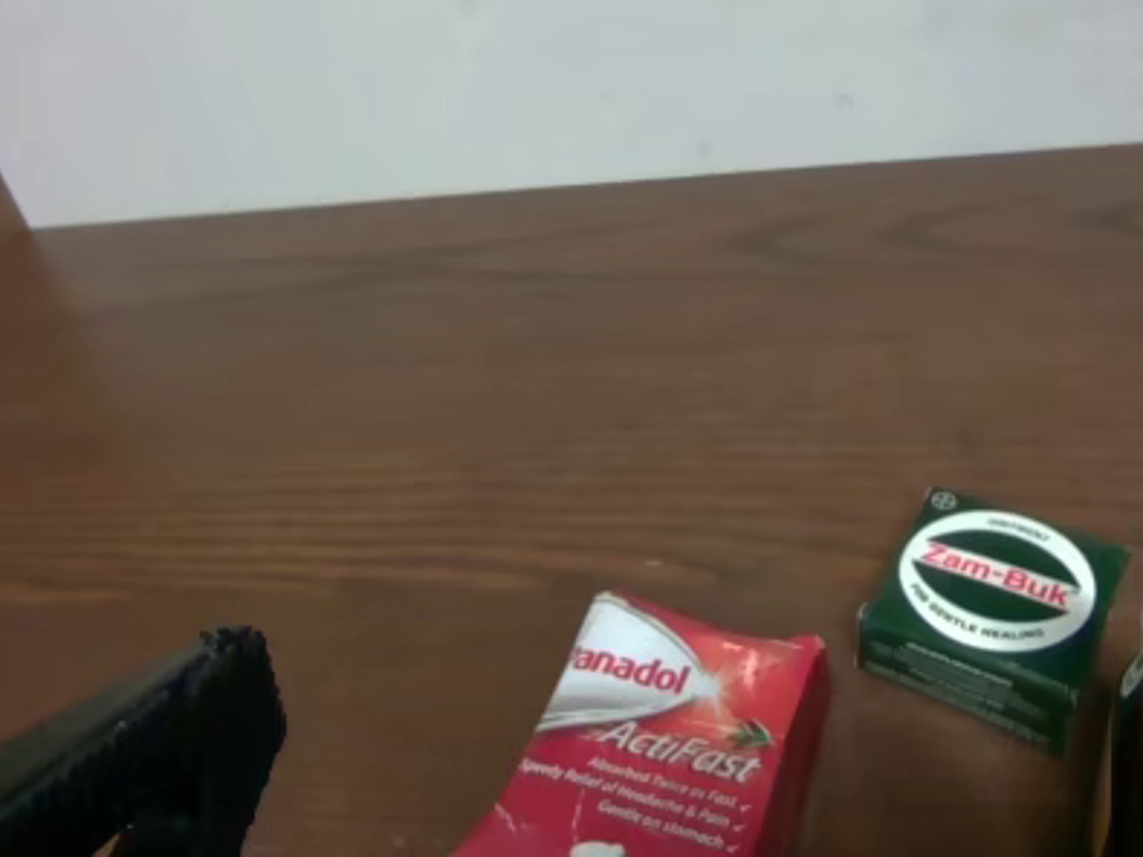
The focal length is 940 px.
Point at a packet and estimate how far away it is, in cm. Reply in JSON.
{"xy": [678, 739], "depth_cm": 23.2}
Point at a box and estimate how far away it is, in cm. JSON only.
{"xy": [996, 603], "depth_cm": 26.9}
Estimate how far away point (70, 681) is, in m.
0.315
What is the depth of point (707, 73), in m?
0.592
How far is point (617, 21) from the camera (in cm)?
57.9
